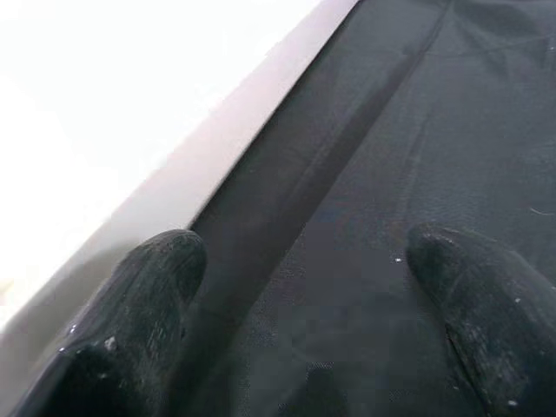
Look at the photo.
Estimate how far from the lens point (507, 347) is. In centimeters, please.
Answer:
I'd estimate 6.2 centimeters.
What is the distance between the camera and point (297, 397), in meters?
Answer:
I'd estimate 0.092 meters.
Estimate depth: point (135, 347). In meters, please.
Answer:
I'd estimate 0.061 meters.
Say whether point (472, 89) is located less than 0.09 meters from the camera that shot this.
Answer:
no
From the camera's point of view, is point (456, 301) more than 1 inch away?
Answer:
yes
